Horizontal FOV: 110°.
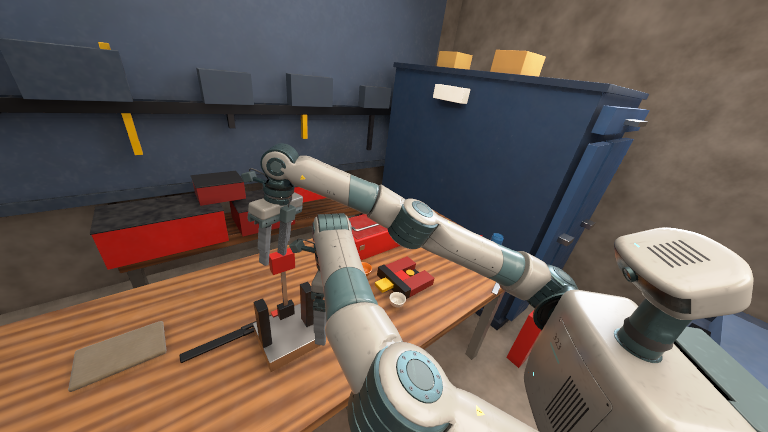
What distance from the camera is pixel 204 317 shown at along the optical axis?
40.24 inches

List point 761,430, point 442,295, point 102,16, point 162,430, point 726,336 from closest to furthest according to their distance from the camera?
point 761,430
point 162,430
point 442,295
point 102,16
point 726,336

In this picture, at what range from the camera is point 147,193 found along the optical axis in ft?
6.119

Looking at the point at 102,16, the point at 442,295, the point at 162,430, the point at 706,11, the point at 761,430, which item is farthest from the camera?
the point at 706,11

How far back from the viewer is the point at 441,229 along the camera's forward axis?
64.2 centimetres

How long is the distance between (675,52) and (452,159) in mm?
1682

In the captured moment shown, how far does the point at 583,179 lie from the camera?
1.594m

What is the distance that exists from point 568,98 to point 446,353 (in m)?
1.811

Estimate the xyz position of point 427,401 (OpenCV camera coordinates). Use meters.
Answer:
(0.045, 0.190, 0.277)

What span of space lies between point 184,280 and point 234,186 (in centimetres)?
67.7

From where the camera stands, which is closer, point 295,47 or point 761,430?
point 761,430

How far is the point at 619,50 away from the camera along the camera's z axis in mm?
2129

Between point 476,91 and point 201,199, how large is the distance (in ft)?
6.320

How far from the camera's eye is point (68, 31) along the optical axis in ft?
4.539

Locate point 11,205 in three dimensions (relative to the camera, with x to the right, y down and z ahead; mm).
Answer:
(-2082, -59, 1509)

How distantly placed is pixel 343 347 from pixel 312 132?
2358 mm

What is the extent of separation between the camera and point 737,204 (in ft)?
6.041

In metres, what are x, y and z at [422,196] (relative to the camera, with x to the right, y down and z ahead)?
(0.365, -0.185, 2.559)

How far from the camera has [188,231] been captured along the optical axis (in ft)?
4.988

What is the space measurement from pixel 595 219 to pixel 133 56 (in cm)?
365.0

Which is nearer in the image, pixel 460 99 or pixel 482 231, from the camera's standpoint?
pixel 460 99

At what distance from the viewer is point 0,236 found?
166.8 cm
